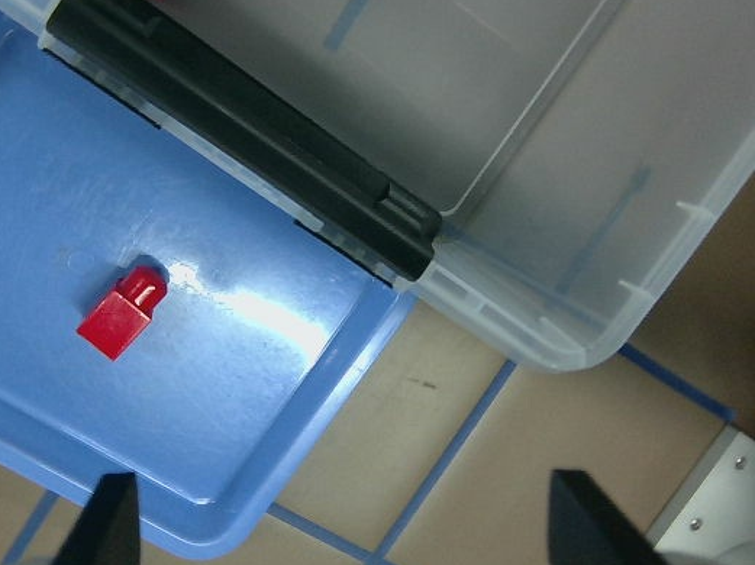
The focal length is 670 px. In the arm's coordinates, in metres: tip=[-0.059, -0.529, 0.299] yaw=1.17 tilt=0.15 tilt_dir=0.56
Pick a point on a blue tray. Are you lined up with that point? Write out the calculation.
Blue tray: pixel (6, 190)
Spot straight below the gripper: (258, 239)
Offset right in the image: about -0.160 m
Offset up in the image: about 0.037 m
Image right, in the arm's axes = (cos(yaw), sin(yaw)) = (cos(1.17), sin(1.17)) = (0.390, 0.921)
Image up, in the arm's axes = (-sin(yaw), cos(yaw)) = (-0.921, 0.390)
Move = offset right * image right + offset up * image up = -0.160 * (0.390, 0.921) + 0.037 * (-0.921, 0.390) = (-0.096, -0.133) m
Target = tip + move = (-0.059, -0.529) + (-0.096, -0.133) = (-0.155, -0.662) m
Distance to move = sqrt((-0.096)^2 + (-0.133)^2) = 0.164 m
Lined up (within 0.02 m)? 0.164 >= 0.02, so no
